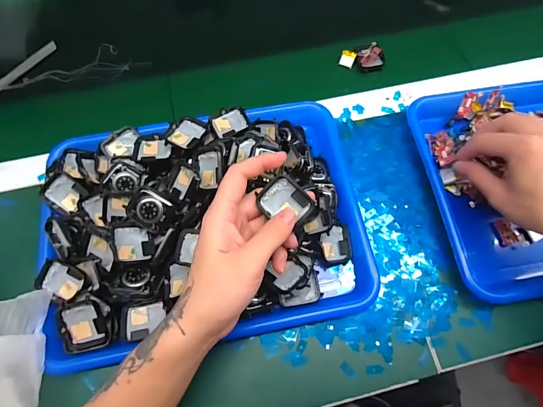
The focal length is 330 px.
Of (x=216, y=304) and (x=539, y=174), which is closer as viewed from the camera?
(x=216, y=304)

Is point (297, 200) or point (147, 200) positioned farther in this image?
point (147, 200)

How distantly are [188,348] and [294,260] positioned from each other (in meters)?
0.13

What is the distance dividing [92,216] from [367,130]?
0.34 metres

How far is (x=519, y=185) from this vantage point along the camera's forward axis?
0.898ft

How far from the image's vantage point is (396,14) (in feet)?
3.43

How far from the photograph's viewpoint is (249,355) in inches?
12.93

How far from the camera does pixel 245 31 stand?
1.12 metres

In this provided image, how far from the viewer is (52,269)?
1.082 ft

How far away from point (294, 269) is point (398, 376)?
14.5 cm

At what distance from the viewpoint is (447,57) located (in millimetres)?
461

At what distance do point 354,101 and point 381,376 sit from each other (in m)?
0.33

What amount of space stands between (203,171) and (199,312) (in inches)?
6.07

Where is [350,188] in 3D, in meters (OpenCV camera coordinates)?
(0.088, -0.017, 0.363)

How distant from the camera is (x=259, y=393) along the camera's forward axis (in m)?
0.32

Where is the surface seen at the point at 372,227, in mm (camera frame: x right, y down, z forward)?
(114, 27, 366)

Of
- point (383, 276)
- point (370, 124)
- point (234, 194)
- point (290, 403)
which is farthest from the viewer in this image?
point (370, 124)

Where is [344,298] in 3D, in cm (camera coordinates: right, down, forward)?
(7.5, 9.7, 33.5)

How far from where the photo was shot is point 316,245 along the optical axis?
33.9cm

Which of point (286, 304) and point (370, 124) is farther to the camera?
point (370, 124)

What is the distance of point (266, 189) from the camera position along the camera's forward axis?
0.28 meters

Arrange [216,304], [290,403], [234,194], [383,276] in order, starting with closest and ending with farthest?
1. [216,304]
2. [234,194]
3. [290,403]
4. [383,276]

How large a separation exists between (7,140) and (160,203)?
1.181 feet
